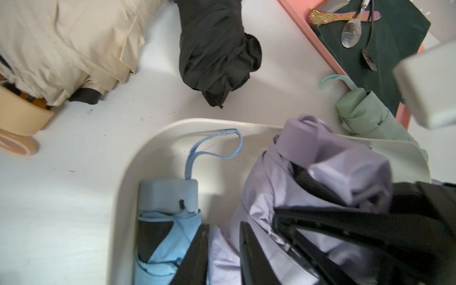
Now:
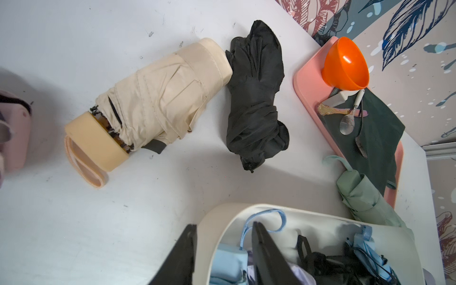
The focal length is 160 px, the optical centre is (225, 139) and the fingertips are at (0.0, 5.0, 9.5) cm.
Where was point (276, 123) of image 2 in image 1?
[242, 35]
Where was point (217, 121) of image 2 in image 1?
[171, 55]
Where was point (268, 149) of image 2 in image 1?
[232, 72]
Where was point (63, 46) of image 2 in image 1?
out of view
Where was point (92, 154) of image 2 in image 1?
out of view
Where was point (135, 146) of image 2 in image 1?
[49, 98]
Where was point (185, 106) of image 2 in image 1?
[100, 30]
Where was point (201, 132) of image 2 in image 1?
[151, 71]
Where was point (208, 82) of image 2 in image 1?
out of view
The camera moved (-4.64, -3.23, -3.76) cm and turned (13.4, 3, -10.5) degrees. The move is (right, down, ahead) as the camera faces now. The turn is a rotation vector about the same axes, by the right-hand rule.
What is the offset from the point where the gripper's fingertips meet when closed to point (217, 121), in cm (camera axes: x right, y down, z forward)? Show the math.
Same point in image 1: (171, 55)
Lens distortion: small
Without the rotation = (171, 55) rotated by (-13.4, -3, 10.5) degrees = (179, 89)
Parallax in x = 179 - 217 = -38 px
Pixels from centre = 179 - 225 = -46 px
Depth = (focal length * move right - pixels from centre * move ahead) / parallax = (160 * (-4.64) - (-46) * (-3.76)) / (-38) = (-742.4 - 172.96) / (-38) = -915.36 / (-38) = 24.1 cm
Right of the camera ~ -1.1 cm
Down from the camera ~ -2.4 cm
From the fingertips = (right, down, depth) - fingertips = (-1.1, -2.4, 24.1) - (0.0, 5.0, 9.5) = (-1.1, -7.4, 14.6) cm
Is that point where the fingertips would close? no
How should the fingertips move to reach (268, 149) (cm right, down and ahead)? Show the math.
Same point in image 1: (232, 72)
Lens distortion: small
Without the rotation = (232, 72) rotated by (-13.4, -3, 10.5) degrees = (231, 114)
Parallax in x = 231 - 268 = -37 px
Pixels from centre = 231 - 225 = 6 px
Depth = (focal length * move right - pixels from centre * move ahead) / parallax = (160 * (-4.64) - 6 * (-3.76)) / (-37) = (-742.4 - (-22.56)) / (-37) = -719.84 / (-37) = 19.5 cm
Right of the camera = (x - centre x) * depth / focal length = (268 - 225) * 19.5 / 160 = 5.2 cm
Down from the camera = (y - centre y) * depth / focal length = (149 - 139) * 19.5 / 160 = 1.2 cm
From the fingertips = (right, down, depth) - fingertips = (5.2, 1.2, 19.5) - (0.0, 5.0, 9.5) = (5.2, -3.8, 10.0) cm
Is that point where the fingertips would close? no
